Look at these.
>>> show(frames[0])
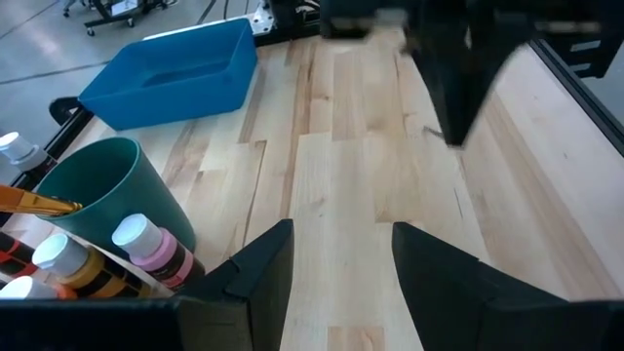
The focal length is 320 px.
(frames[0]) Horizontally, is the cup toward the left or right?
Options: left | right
left
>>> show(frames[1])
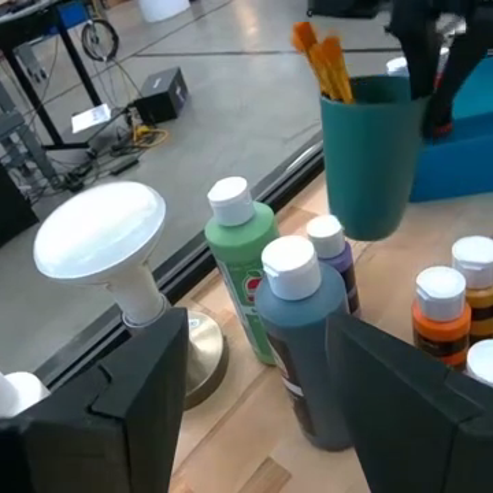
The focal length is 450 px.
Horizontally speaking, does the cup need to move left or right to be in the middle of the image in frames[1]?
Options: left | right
left
